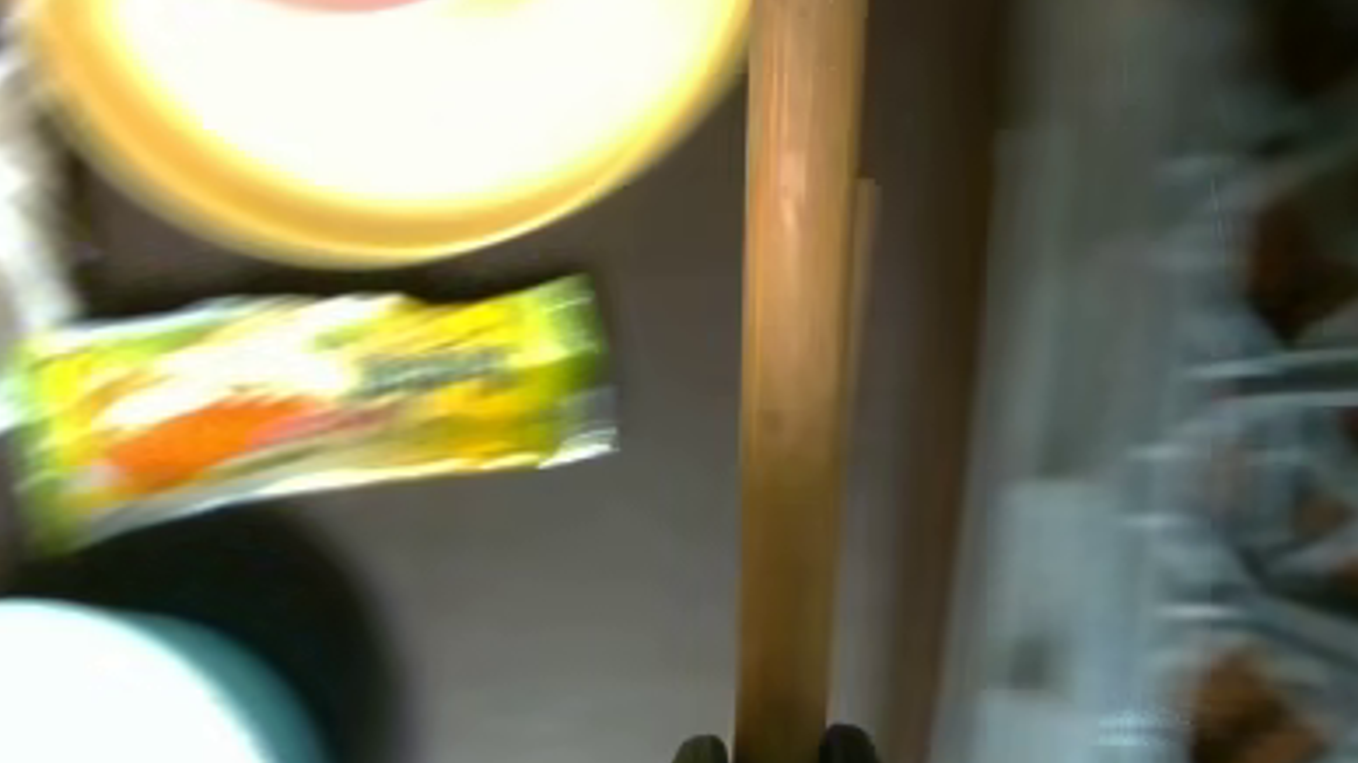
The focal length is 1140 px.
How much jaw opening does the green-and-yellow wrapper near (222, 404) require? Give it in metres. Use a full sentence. The real width of the green-and-yellow wrapper near (222, 404) is roughly 0.045m.
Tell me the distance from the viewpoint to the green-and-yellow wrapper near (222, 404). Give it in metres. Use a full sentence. The scene depth at the green-and-yellow wrapper near (222, 404) is 0.269m.
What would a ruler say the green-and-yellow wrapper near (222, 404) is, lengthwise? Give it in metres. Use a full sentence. The longest side of the green-and-yellow wrapper near (222, 404) is approximately 0.139m.
